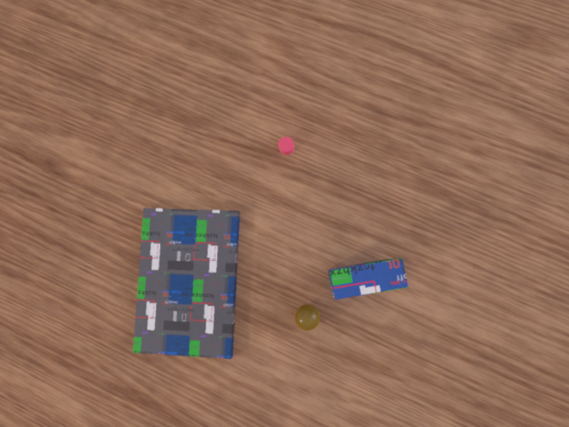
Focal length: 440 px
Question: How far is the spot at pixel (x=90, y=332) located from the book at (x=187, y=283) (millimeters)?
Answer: about 190 mm

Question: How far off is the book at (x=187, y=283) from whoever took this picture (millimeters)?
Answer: about 711 mm

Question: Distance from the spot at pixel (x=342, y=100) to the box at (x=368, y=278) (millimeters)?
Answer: about 341 mm

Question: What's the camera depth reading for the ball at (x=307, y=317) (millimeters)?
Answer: about 666 mm

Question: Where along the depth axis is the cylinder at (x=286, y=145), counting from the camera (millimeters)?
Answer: about 719 mm

